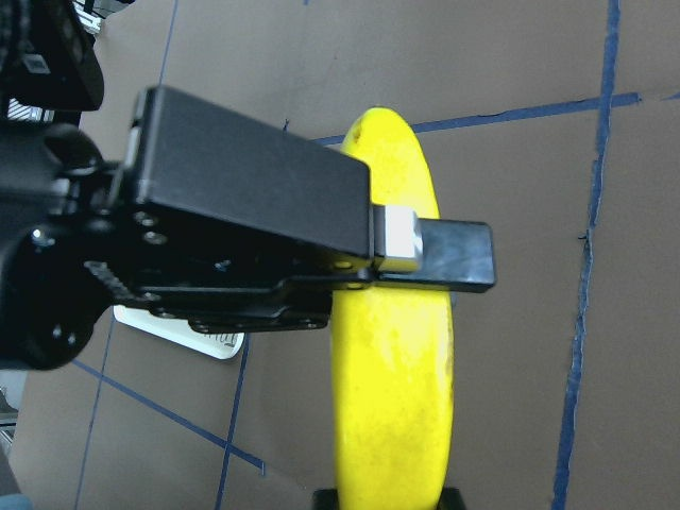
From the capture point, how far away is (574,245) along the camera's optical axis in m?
0.391

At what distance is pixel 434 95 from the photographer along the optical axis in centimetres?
51.0

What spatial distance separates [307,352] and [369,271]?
449 mm

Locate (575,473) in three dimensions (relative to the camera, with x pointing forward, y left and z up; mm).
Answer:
(362, -173, -163)

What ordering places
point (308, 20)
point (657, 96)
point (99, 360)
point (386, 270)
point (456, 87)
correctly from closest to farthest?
point (386, 270), point (657, 96), point (456, 87), point (308, 20), point (99, 360)

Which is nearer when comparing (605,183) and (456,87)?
(605,183)

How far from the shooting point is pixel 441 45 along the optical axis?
0.515 m

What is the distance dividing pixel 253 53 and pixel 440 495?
73.2 centimetres

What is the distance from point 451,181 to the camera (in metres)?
0.478

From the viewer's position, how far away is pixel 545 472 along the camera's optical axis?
37.6 cm

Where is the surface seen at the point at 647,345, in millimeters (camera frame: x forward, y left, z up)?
(346, -216, -65)

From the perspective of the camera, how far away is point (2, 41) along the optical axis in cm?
12.3

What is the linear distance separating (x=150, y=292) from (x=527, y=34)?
1.445 feet

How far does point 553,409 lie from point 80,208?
37.3cm

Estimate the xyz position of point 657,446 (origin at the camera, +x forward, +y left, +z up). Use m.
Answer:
(0.332, -0.215, -0.132)

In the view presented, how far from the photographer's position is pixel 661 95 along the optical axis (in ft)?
1.208

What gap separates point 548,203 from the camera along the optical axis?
41.1 cm

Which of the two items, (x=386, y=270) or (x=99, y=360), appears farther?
(x=99, y=360)

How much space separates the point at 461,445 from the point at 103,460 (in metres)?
0.683

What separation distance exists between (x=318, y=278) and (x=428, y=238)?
0.114ft

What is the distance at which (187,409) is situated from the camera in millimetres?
700

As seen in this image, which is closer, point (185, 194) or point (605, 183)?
point (185, 194)

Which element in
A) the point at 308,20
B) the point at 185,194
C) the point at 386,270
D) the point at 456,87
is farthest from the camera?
the point at 308,20
